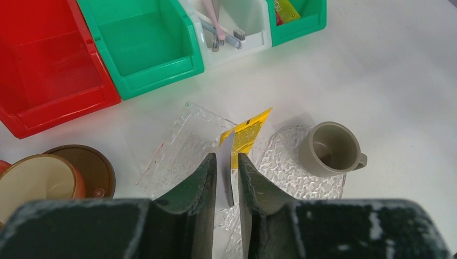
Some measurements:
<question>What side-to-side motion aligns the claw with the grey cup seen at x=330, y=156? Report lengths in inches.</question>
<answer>5.6 in to the right</answer>
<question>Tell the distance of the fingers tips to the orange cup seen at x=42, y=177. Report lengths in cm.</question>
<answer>17.4 cm</answer>
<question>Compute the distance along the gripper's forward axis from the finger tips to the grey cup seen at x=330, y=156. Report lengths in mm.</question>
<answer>95 mm</answer>
